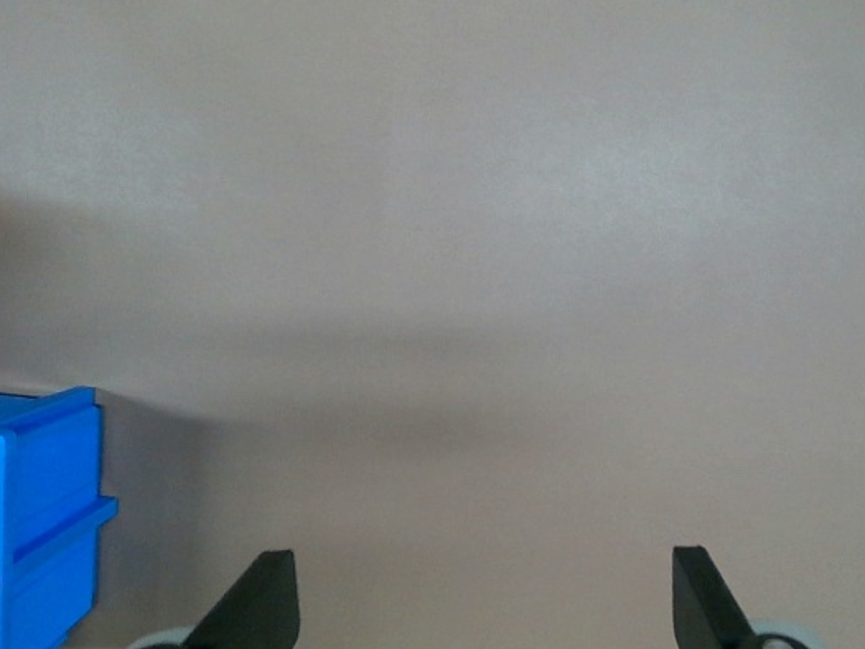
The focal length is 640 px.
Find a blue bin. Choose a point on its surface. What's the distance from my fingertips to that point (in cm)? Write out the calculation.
Where the fingertips would meet: at (486, 557), depth ≈ 16.4 cm
Blue bin: at (53, 511), depth ≈ 58.2 cm
Forward = object depth - fingertip depth = 58.2 - 16.4 = 41.8 cm
Right of the fingertips ≈ -42.7 cm
Down from the fingertips ≈ 11.2 cm
Straight-line distance = √(forward² + right² + down²) = √(41.8² + (-42.7)² + 11.2²) = 60.8 cm
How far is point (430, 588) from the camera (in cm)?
68.1
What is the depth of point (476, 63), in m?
0.606
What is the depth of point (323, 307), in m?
0.638
